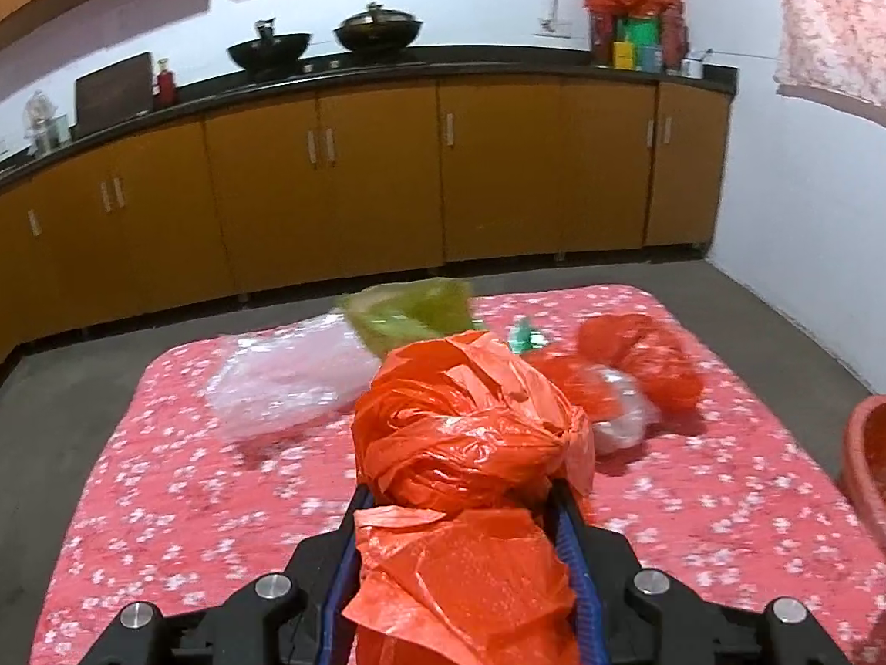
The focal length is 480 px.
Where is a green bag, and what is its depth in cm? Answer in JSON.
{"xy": [390, 316], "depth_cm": 24.9}
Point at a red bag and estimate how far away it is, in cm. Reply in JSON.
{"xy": [643, 348], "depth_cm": 31.3}
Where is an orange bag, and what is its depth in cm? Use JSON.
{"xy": [459, 609], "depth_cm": 6.8}
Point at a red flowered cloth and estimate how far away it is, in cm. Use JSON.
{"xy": [180, 518], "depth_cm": 26.0}
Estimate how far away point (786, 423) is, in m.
1.03
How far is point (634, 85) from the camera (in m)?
1.37
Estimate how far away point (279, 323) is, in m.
1.47
